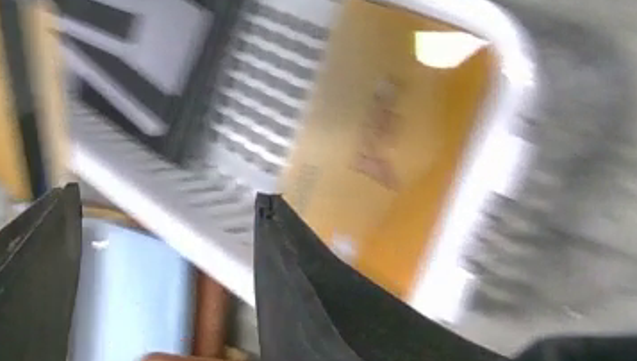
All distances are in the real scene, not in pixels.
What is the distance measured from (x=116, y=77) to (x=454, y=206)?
0.535 ft

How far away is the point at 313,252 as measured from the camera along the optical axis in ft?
0.361

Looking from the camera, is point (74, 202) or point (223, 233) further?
point (223, 233)

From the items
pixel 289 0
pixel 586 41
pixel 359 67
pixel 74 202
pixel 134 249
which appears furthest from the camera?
pixel 134 249

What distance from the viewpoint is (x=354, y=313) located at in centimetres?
8.9

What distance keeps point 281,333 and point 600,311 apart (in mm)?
148

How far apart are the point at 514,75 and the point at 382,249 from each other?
0.241 ft

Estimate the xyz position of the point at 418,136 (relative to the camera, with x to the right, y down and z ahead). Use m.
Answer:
(0.028, -0.013, 0.235)

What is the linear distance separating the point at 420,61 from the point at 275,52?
0.068m

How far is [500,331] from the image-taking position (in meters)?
0.240

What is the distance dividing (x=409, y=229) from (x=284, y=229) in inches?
4.87

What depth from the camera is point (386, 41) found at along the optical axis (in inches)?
9.47

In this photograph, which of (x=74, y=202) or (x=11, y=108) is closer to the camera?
(x=74, y=202)

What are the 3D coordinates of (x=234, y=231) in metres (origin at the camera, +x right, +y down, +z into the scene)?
(-0.030, 0.018, 0.275)

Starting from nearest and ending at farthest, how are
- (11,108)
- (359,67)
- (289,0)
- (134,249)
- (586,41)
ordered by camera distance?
(11,108), (586,41), (359,67), (289,0), (134,249)

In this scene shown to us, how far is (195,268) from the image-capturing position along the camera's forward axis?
0.295 meters

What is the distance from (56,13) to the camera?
35.1cm

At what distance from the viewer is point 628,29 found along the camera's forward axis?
0.218 m

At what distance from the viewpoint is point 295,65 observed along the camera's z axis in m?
0.277

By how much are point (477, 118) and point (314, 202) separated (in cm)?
6.2

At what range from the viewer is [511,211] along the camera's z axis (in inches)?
9.35

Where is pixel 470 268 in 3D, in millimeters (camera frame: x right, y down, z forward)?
(44, 26, 245)

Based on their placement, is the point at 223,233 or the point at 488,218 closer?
the point at 488,218
